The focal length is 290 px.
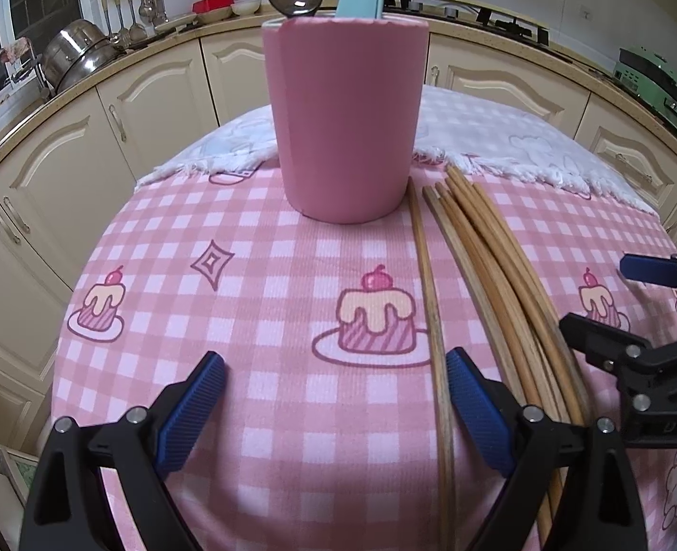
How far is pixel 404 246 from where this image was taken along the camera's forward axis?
155 mm

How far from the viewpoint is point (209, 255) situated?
15.3cm

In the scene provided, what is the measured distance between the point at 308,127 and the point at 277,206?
0.213 ft

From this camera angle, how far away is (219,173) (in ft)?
0.657

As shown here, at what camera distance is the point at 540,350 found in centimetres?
10.8

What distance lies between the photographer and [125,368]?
112 millimetres

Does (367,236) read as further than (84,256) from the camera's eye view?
No

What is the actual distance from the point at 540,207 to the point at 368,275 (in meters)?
0.149

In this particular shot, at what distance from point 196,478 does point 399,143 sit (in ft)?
0.581

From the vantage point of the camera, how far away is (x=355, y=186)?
0.145 m

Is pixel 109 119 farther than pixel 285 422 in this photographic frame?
Yes

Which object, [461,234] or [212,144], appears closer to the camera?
[461,234]

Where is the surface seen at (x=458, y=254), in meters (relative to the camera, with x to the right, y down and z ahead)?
(0.064, -0.011, 0.148)

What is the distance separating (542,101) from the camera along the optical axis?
1.546 feet

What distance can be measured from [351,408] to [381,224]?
0.332 ft

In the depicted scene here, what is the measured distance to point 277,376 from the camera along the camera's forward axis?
115mm

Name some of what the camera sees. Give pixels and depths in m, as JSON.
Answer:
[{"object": "pink cup", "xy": [345, 115], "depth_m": 0.113}, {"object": "pink checked tablecloth", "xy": [246, 316], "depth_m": 0.131}]

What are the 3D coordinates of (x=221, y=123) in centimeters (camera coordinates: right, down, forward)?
(-48.3, -62.9, 103.2)
